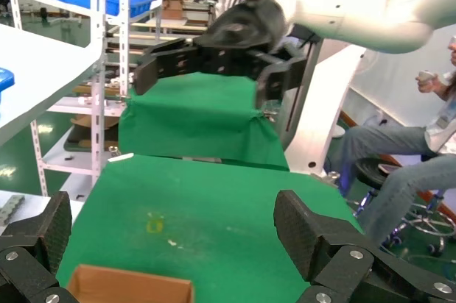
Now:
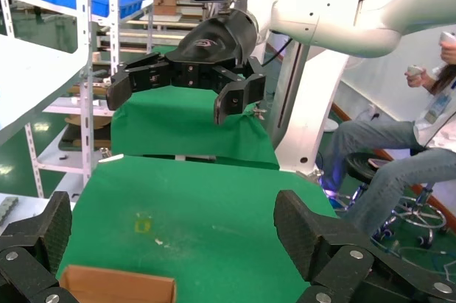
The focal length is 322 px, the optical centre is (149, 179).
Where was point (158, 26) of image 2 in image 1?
[164, 30]
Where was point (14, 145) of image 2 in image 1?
[18, 145]
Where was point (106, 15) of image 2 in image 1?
[116, 14]
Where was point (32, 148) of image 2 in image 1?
[37, 147]
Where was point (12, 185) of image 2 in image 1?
[16, 185]
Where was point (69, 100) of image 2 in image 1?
[76, 100]
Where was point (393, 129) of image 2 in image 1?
[404, 134]
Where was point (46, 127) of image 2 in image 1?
[50, 128]
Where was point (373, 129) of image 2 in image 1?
[383, 135]
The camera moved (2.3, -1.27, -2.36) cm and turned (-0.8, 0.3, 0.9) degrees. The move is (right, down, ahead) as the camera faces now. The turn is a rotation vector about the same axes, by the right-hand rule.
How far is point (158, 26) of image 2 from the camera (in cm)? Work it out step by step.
Match in image 1: (164, 30)
Lens distortion: small
Corrected for the turn = (164, 30) rotated by (0.8, -0.3, -0.9) degrees = (160, 24)
Disparity in x = 160 - 158 = 2 px, too small to triangulate
Estimated depth ≈ 392.0 cm
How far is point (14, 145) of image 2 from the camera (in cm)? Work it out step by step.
Match in image 1: (18, 145)
Lens distortion: small
Corrected for the turn = (18, 145) rotated by (0.8, -0.3, -0.9) degrees = (15, 142)
Disparity in y = 142 - 145 = -3 px, too small to triangulate
Estimated depth ≈ 262.8 cm
